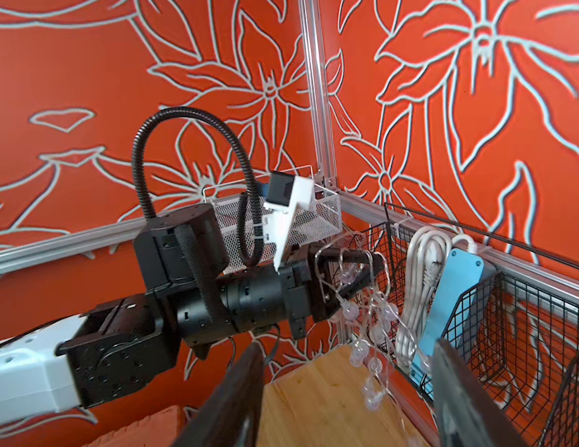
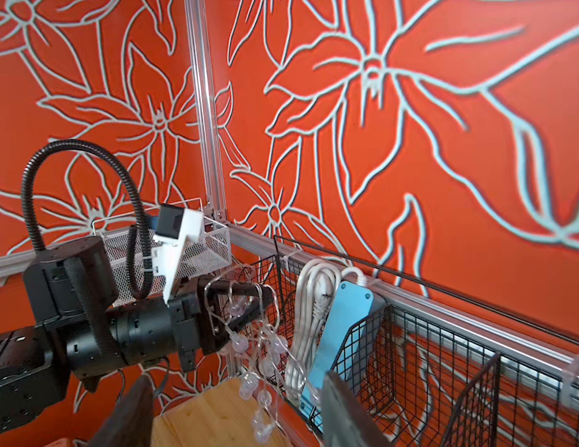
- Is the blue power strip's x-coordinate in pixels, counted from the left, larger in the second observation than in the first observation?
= no
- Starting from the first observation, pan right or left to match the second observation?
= right
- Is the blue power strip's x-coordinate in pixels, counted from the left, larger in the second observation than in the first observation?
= no
